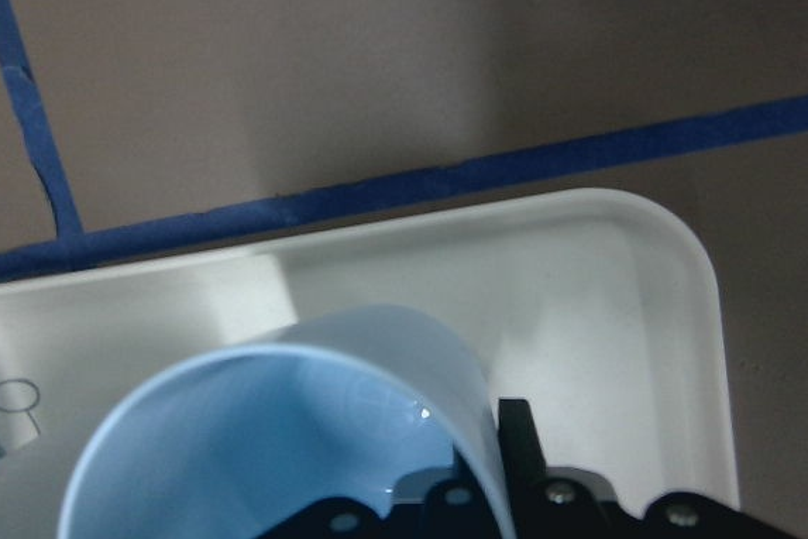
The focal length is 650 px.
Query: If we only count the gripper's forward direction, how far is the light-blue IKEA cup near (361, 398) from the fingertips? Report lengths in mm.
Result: Around 29 millimetres forward.
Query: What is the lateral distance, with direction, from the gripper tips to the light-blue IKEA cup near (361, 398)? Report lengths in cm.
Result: 3.5 centimetres left or so.
